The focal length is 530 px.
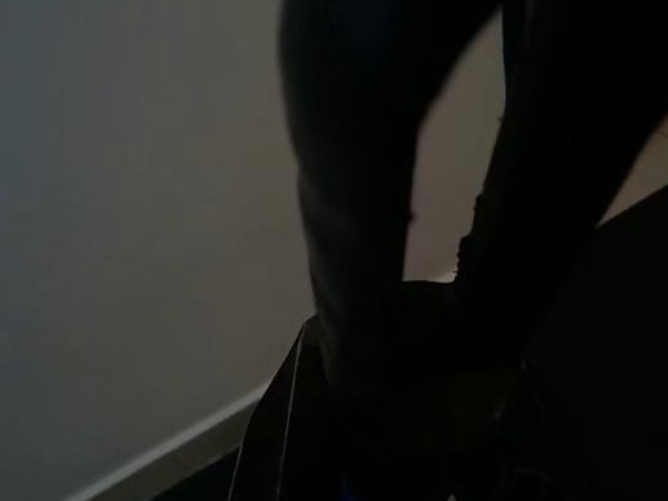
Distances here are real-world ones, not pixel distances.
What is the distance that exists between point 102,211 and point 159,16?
212 millimetres

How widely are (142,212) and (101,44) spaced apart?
183 millimetres

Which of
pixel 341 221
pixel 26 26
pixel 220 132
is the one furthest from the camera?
pixel 220 132

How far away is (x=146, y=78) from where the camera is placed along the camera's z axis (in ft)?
1.580

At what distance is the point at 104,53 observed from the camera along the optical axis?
0.453 meters

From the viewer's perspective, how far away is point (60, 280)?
0.584m

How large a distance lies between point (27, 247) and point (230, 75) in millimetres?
273

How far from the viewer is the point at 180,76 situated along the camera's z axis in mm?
492

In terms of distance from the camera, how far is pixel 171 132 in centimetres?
52.5

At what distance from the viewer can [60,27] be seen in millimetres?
427

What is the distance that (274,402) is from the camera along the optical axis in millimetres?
77

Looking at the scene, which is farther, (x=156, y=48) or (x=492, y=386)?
(x=156, y=48)

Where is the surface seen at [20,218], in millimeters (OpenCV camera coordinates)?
(-309, -32, 524)

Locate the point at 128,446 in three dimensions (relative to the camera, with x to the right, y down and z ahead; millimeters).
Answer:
(-308, 293, 812)

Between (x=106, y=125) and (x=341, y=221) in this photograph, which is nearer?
(x=341, y=221)

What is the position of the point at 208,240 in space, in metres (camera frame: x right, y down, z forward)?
(-0.148, -0.012, 0.627)

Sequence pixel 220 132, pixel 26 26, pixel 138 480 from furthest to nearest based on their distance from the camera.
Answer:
1. pixel 138 480
2. pixel 220 132
3. pixel 26 26

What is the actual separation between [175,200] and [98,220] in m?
0.079

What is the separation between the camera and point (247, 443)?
0.073 meters

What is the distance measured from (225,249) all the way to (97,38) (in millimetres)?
279

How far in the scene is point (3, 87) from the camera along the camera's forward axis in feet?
1.452

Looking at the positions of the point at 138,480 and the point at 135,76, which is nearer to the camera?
the point at 135,76

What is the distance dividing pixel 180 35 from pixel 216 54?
3.7 centimetres
